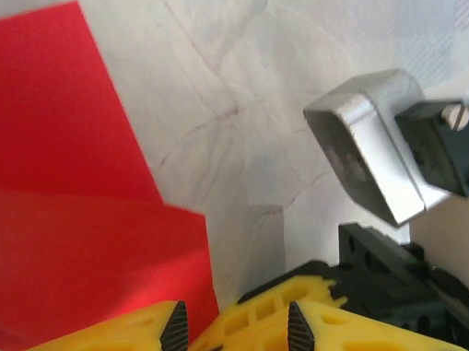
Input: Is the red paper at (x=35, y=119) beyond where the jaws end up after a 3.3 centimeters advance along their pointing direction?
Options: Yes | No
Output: No
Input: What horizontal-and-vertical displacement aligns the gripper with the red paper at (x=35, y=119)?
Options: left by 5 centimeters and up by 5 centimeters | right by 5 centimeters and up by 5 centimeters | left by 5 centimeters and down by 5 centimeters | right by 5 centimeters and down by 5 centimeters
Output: left by 5 centimeters and up by 5 centimeters
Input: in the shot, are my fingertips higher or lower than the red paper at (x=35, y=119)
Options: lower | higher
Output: lower
